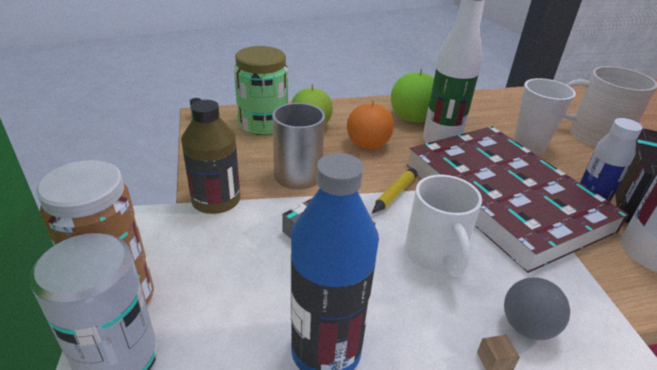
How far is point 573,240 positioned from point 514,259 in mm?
69

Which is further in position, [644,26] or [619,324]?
[644,26]

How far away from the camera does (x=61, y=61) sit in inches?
99.70

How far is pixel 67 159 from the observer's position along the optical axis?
179.8 centimetres

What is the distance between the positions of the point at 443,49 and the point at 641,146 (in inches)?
11.11

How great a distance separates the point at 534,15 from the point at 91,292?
6.147 feet

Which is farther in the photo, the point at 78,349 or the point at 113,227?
the point at 113,227

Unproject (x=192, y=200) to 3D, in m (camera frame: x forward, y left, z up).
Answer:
(0.564, 0.165, -0.018)

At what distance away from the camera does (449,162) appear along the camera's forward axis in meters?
0.62

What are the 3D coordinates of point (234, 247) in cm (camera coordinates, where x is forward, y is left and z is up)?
(51.9, 10.5, -6.9)

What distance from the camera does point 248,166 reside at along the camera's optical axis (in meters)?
0.65

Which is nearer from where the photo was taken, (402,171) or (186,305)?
(186,305)

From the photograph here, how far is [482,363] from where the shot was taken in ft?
1.37

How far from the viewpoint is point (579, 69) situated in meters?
2.42

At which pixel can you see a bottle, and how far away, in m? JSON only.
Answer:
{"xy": [210, 160], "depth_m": 0.516}

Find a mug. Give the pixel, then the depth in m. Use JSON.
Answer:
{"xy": [609, 101], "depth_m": 0.693}

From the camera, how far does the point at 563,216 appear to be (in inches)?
21.42

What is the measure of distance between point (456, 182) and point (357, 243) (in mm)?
231

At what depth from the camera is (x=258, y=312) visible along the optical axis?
17.70 inches
